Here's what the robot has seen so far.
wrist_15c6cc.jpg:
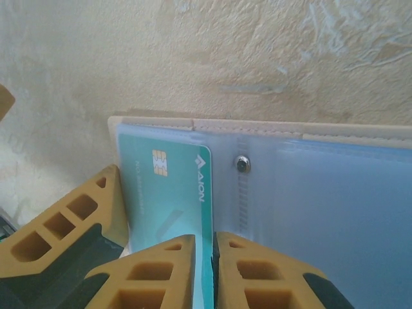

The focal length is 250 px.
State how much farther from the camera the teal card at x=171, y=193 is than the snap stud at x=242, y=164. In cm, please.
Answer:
2.2 centimeters.
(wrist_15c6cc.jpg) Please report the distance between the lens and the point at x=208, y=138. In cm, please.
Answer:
9.6 centimeters.
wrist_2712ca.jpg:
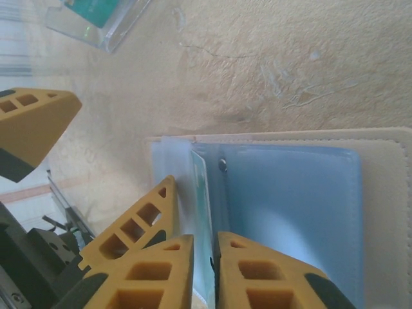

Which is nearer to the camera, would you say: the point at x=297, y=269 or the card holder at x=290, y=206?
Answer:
The point at x=297, y=269.
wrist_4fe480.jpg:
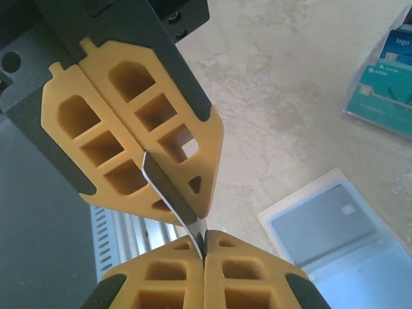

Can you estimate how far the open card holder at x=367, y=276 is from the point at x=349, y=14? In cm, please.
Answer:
36.7 centimeters.
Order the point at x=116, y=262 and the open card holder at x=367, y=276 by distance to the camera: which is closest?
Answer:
The open card holder at x=367, y=276.
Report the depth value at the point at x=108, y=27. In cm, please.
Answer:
6.8 centimeters.
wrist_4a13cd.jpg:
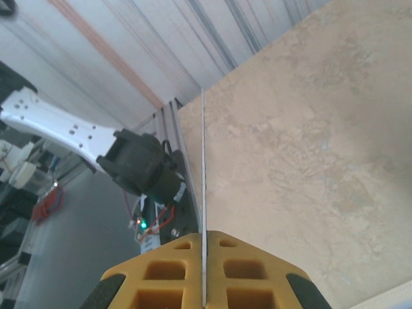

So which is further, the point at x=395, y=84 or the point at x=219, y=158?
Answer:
The point at x=219, y=158.
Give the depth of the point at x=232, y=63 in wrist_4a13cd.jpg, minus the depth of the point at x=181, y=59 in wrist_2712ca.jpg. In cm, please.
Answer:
52.5 centimeters.
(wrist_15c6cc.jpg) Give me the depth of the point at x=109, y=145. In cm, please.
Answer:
14.8 centimeters.
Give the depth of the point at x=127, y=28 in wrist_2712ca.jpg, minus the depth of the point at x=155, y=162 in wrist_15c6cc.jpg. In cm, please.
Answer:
7.2 centimeters.
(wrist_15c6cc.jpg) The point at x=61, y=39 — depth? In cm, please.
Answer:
15.0 centimeters.
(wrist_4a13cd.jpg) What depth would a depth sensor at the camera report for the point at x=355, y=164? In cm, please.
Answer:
31.6 centimeters.
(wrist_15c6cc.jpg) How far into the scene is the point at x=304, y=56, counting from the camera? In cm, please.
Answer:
7.3 centimeters.
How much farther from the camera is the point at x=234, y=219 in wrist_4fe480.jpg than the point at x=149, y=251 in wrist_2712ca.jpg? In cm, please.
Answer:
23.1 centimeters.
